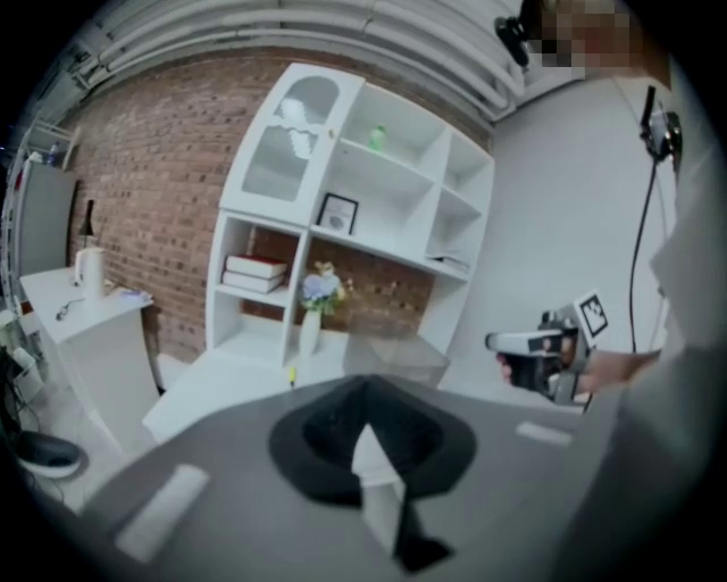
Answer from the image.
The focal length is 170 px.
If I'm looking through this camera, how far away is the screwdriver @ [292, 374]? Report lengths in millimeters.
545
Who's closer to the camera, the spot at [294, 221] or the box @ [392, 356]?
spot at [294, 221]
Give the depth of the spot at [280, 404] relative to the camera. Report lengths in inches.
2.4
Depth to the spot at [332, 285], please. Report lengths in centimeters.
57.9
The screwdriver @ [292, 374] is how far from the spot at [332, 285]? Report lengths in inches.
13.6
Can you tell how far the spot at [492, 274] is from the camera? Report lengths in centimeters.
86.9
